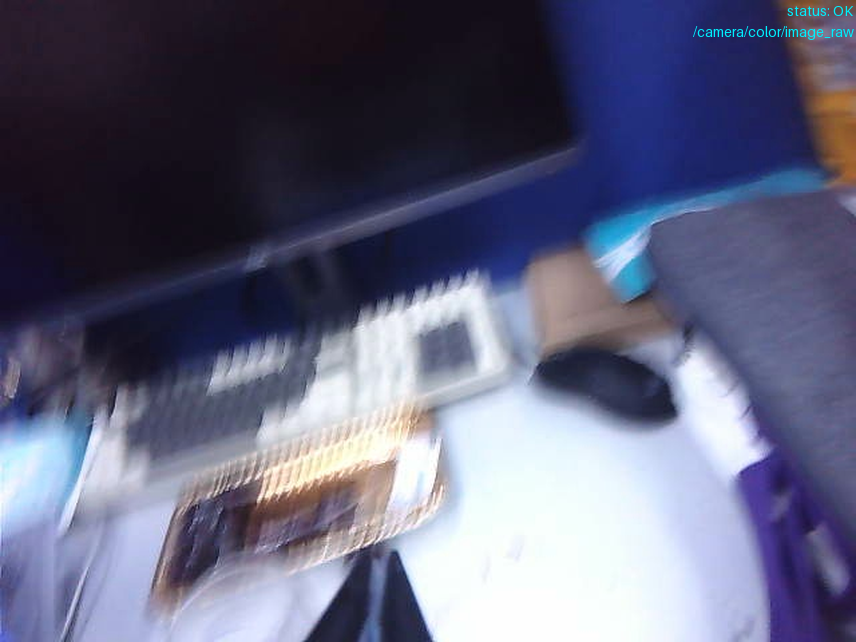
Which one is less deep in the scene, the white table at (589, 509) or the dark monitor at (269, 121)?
the white table

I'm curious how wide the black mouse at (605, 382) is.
about 4.7 cm

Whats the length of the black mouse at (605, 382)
about 11.4 cm

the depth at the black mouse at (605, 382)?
about 47.3 cm

